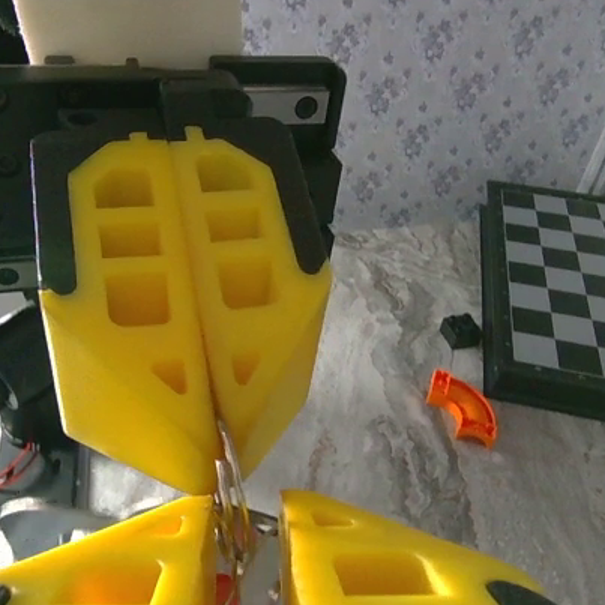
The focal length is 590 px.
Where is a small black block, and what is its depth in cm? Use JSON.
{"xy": [458, 332], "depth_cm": 62.4}
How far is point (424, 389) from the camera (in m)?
0.59
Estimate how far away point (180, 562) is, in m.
0.07
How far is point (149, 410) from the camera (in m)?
0.09
